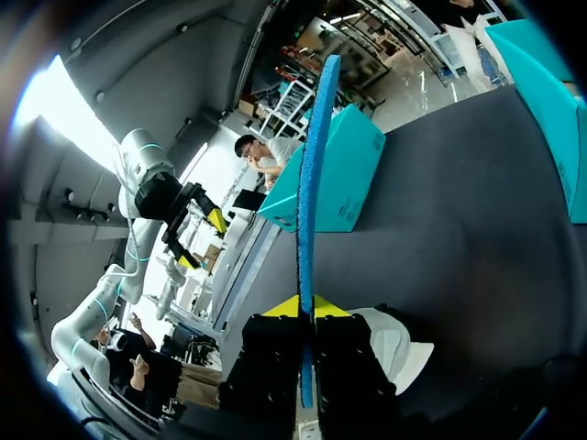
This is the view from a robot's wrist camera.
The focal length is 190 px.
How far off is the spot at pixel 250,275 from whoever took this picture?
Answer:
84.8 cm
How far are the spot at pixel 417,177 and the spot at pixel 294,219 from each other?
Answer:
32.3 cm
Give me the range from the camera to the spot at pixel 417,177.
Answer:
30.6 cm
Depth estimate for the spot at pixel 207,272, please.
Answer:
396.0 cm
How far back from the lens is the spot at pixel 151,278?
Answer:
337.8 cm
how far the spot at pixel 250,275 from the spot at pixel 207,272
Answer:
383.4 cm
Which one is more in the foreground, the spot at pixel 294,219 or the spot at pixel 207,211?
Answer:
the spot at pixel 207,211
